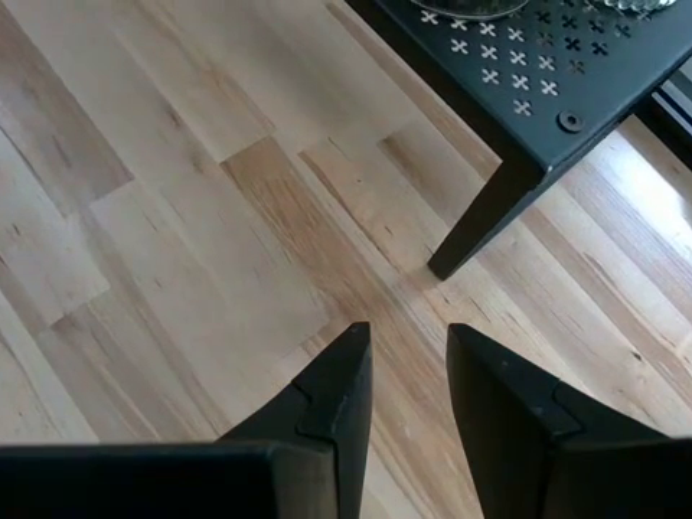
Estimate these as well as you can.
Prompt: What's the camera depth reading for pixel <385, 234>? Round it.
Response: 29 cm or so.

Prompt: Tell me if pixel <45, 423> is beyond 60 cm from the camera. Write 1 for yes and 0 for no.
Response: 0

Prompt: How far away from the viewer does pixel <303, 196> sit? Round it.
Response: Looks like 29 cm.

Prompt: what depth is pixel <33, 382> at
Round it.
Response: Pixel <33, 382> sits about 24 cm away.

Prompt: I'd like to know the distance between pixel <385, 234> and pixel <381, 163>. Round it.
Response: About 5 cm.

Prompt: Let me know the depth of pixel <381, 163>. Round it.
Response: About 31 cm.

